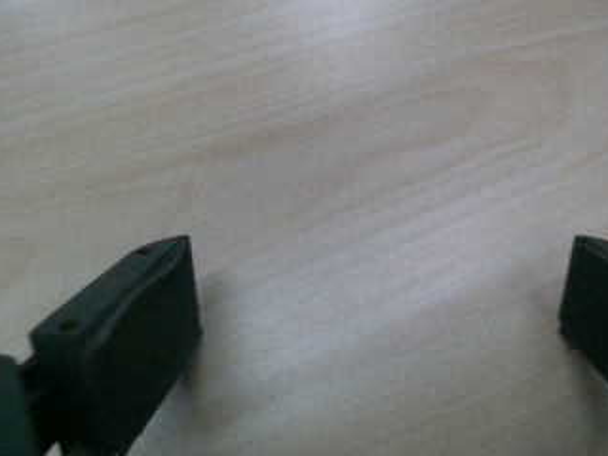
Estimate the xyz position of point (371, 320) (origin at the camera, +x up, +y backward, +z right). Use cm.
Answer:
(-2.3, -10.1, 1.7)

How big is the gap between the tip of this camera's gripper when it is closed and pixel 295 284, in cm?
2.3

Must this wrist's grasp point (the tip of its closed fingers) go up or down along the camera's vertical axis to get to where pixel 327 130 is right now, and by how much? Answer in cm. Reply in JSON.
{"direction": "up", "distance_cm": 3.8}

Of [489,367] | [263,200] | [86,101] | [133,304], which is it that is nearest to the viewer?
[133,304]

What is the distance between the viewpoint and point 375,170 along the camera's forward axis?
0.394 feet

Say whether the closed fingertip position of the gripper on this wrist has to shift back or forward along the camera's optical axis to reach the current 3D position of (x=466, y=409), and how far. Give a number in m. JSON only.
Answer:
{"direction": "back", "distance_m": 0.022}

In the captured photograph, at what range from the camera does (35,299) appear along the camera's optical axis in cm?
11.2

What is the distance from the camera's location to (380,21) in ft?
0.484

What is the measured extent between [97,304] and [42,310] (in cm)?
5.7

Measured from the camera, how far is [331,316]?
10.2 cm

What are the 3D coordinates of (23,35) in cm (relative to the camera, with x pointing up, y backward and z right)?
(6.9, -15.6, -10.0)

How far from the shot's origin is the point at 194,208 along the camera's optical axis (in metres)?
0.119

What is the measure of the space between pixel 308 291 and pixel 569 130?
0.094 m

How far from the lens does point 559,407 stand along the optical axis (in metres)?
0.088

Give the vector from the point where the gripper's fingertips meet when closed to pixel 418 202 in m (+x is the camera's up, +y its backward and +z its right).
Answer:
(0.015, -0.002, 0.014)

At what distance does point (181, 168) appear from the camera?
0.126 meters

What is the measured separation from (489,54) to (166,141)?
111 mm

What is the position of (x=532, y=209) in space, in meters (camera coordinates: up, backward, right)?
(0.005, -0.110, 0.064)

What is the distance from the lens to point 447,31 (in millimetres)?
143

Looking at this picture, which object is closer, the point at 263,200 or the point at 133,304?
the point at 133,304

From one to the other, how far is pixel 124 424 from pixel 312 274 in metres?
0.055

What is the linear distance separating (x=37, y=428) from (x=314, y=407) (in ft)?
0.178

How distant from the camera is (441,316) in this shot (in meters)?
0.100

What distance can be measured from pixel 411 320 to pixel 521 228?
0.041 m

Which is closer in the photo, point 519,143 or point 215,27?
point 519,143

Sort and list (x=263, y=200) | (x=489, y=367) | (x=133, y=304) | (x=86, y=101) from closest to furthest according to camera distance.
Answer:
(x=133, y=304) < (x=489, y=367) < (x=263, y=200) < (x=86, y=101)
